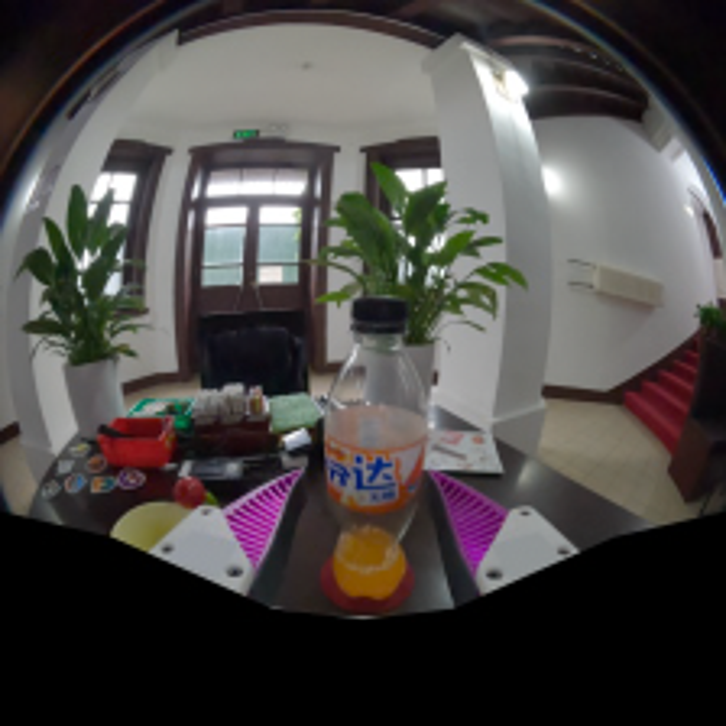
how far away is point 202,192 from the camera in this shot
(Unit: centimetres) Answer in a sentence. Along the camera's viewing axis, point 202,192 is 278 cm out.
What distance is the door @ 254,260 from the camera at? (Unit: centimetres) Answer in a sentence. The door @ 254,260 has a depth from the camera of 330 cm.
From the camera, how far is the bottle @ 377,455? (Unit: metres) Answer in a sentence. The distance from the camera to the bottle @ 377,455 is 0.12 m.
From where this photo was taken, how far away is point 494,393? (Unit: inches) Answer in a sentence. The range from the camera to point 494,393 is 44 in.
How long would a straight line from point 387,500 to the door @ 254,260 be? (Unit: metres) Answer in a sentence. The door @ 254,260 lies at a distance from point 387,500 of about 3.74 m.
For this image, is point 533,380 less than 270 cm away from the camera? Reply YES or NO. YES
